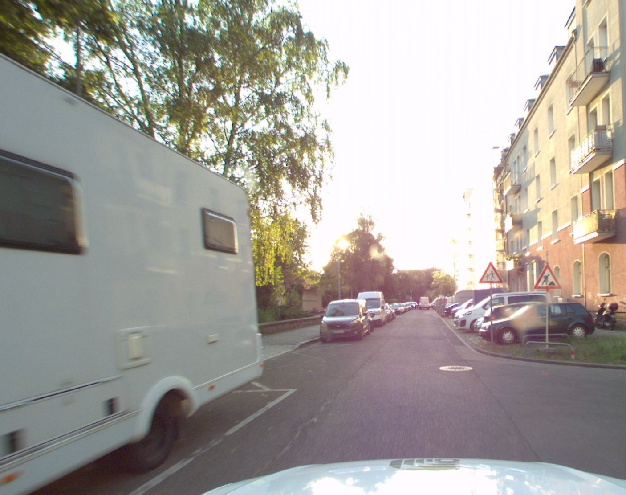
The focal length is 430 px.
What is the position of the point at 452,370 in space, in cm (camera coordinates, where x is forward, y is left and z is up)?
(903, -311, -270)

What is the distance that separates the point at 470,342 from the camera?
51.9 feet

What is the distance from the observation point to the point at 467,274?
61.2 metres

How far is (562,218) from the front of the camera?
78.8ft

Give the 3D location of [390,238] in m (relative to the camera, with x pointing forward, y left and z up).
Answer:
(64.76, -12.07, 1.43)

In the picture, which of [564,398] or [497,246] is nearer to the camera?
[564,398]

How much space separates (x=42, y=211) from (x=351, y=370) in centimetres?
761

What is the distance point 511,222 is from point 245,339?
3401 centimetres

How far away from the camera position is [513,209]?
37.9 m

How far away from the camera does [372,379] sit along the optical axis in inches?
334

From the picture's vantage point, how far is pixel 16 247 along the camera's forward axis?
3.26 metres

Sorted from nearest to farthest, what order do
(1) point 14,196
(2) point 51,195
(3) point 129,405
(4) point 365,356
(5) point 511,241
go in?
(1) point 14,196 → (2) point 51,195 → (3) point 129,405 → (4) point 365,356 → (5) point 511,241

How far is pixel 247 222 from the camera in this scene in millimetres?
6827

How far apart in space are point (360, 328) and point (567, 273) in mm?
14065

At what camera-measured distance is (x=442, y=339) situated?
57.9ft

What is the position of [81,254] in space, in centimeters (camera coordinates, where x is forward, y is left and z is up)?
(380, 166, -8)

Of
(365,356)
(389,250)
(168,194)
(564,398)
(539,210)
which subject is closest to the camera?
(168,194)

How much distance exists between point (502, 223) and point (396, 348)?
107 ft

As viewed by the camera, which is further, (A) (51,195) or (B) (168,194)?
(B) (168,194)

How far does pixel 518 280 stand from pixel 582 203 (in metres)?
16.7

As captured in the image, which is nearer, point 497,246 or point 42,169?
point 42,169

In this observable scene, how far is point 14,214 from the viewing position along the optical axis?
3.44m

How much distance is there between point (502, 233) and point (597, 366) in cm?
3416
